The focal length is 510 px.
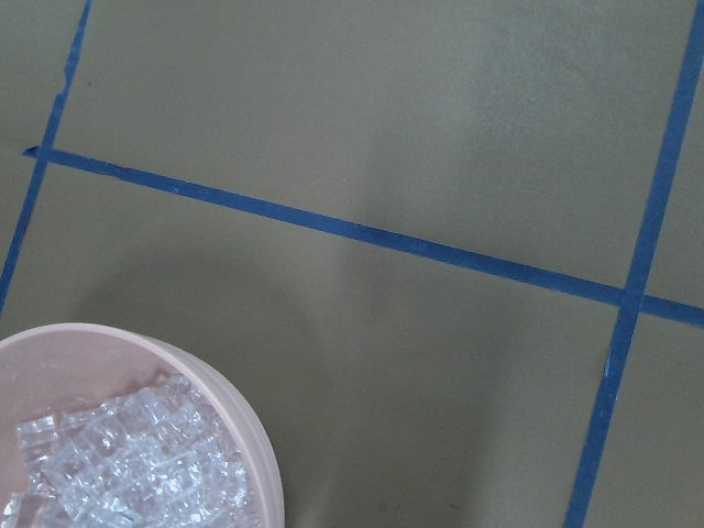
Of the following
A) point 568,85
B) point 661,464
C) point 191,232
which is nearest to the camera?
point 661,464

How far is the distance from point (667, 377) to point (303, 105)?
0.268 m

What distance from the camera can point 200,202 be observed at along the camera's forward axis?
1.120ft

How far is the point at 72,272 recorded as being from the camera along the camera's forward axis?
0.357m

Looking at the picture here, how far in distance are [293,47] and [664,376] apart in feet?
0.981

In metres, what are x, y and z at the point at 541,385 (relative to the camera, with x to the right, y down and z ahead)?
(0.106, 0.069, 0.287)

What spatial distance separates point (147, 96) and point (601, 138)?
0.977 feet

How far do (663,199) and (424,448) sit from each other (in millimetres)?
195

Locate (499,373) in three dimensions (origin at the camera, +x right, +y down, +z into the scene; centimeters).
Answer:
(8.4, 6.4, 29.2)

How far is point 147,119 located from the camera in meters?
0.356

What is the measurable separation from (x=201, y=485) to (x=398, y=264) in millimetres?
165

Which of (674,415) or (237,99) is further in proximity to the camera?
(237,99)

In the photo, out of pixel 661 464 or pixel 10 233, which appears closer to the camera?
pixel 661 464

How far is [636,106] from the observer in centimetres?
29.0

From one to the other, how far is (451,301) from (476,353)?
3.3 cm

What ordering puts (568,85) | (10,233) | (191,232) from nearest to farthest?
(568,85) → (191,232) → (10,233)

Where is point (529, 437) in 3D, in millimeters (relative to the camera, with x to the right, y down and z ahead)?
(99, 98, 285)

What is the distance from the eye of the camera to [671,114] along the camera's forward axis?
0.286 m

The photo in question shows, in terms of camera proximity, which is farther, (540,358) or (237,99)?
(237,99)

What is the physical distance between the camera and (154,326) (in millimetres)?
340

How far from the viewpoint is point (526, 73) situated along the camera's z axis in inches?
12.00

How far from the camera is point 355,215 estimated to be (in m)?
0.318

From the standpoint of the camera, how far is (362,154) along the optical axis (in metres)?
0.321
